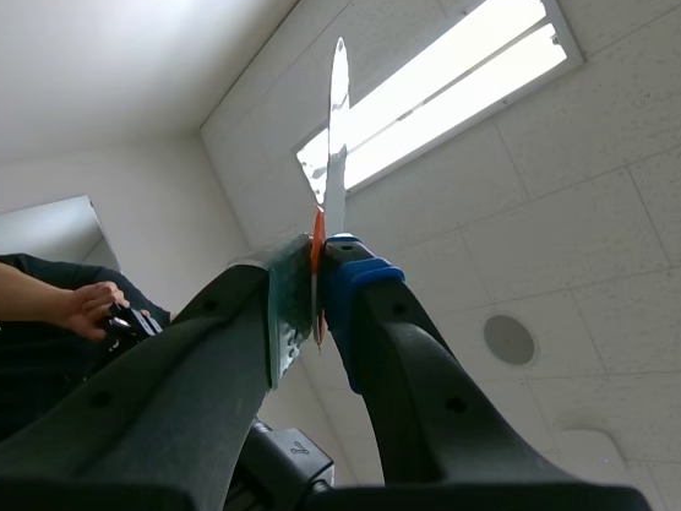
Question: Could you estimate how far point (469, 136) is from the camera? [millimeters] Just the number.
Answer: 1378

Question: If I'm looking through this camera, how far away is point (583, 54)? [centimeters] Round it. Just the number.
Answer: 108

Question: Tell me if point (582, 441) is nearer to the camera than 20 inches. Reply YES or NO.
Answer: NO

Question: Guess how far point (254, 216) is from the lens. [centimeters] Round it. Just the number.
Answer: 247

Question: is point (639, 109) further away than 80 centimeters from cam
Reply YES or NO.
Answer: YES

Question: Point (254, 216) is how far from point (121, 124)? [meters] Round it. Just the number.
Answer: 0.73

